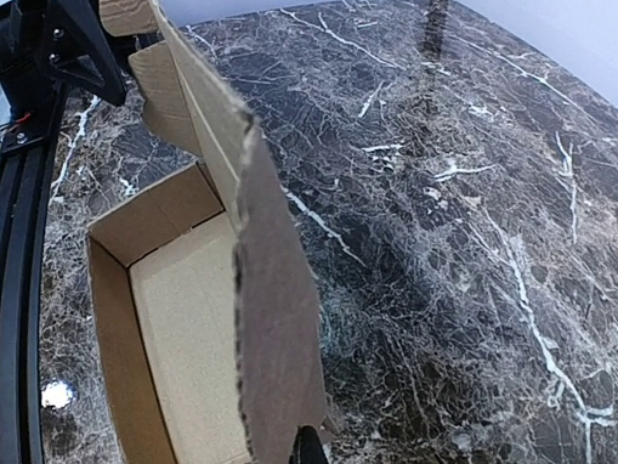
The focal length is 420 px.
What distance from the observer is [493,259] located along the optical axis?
0.970ft

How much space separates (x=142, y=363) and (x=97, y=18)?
21.0 centimetres

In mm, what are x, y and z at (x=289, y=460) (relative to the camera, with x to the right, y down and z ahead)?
(-4, 48, 78)

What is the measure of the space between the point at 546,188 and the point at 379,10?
0.457m

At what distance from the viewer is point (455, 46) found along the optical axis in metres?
0.543

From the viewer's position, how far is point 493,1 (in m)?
0.646

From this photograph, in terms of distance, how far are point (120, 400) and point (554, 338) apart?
0.901ft

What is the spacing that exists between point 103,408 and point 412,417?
0.187 meters

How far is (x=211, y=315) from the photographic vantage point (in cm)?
25.0

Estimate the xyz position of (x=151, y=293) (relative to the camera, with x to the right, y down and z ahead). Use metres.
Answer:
(-0.106, 0.041, 0.265)

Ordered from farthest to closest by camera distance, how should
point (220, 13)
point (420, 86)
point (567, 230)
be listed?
point (220, 13)
point (420, 86)
point (567, 230)

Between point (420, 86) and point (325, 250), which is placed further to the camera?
point (420, 86)

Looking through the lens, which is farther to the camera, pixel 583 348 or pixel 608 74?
pixel 608 74

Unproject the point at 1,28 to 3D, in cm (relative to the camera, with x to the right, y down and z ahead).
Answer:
(-33.2, -22.4, 32.9)

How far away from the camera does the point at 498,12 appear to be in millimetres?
643

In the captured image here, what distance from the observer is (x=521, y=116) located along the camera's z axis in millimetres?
426

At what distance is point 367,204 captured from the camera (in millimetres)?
333

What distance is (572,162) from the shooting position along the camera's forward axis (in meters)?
0.374

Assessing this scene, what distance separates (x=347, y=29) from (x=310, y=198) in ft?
1.206

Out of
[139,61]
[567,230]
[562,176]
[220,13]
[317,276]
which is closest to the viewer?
[139,61]

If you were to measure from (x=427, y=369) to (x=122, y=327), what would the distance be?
189mm

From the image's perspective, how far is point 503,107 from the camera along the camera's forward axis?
1.428 ft

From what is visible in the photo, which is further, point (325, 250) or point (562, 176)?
point (562, 176)
